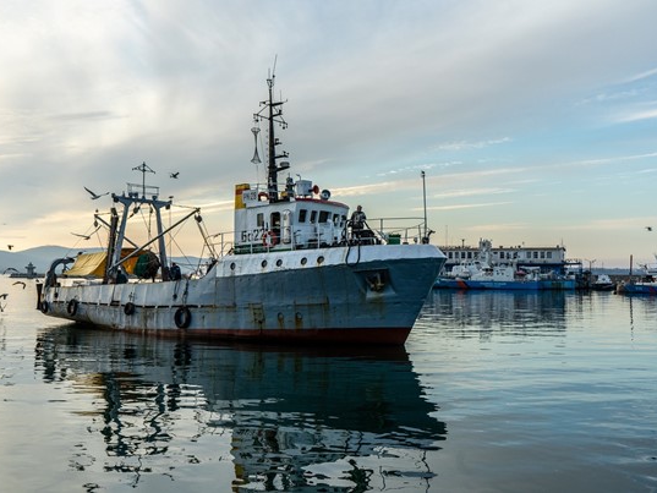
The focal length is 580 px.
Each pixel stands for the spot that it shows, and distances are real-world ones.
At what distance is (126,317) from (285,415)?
21649mm

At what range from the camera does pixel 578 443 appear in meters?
11.2

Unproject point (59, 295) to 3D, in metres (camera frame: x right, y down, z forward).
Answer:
(-18.83, 3.43, 40.89)

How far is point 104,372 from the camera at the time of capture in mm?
20301

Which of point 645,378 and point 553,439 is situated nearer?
point 553,439

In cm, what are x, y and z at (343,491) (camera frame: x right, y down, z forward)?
(23, 377, 895)

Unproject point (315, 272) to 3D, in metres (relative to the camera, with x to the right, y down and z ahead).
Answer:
(-0.55, 1.05, 23.73)

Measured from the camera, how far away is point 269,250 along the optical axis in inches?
1029

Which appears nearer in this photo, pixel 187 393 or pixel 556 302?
pixel 187 393

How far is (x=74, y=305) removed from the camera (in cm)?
3852

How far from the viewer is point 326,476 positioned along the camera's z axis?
9594 mm

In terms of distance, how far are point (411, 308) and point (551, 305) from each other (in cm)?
4314

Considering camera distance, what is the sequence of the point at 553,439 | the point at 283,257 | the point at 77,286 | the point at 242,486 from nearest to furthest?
1. the point at 242,486
2. the point at 553,439
3. the point at 283,257
4. the point at 77,286

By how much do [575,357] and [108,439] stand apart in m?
18.6

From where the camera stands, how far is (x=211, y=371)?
20168 millimetres

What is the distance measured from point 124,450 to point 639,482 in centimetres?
894

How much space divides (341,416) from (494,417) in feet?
11.5

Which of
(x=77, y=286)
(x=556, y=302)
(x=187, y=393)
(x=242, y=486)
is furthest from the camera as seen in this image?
(x=556, y=302)

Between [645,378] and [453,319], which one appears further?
[453,319]

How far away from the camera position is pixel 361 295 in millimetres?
23503

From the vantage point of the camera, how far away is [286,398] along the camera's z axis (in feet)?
51.6

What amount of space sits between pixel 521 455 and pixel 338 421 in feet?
13.9

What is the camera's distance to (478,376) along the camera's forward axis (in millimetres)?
18808
